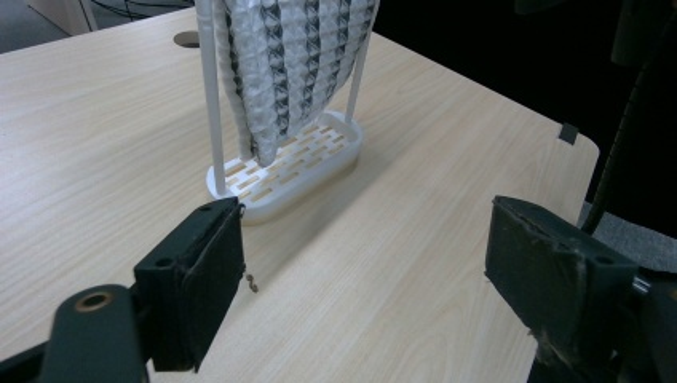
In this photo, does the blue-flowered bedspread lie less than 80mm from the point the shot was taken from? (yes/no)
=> Not found.
Of the spot at pixel 323,144 and the cloth, which lies nearer to the camera?
=> cloth
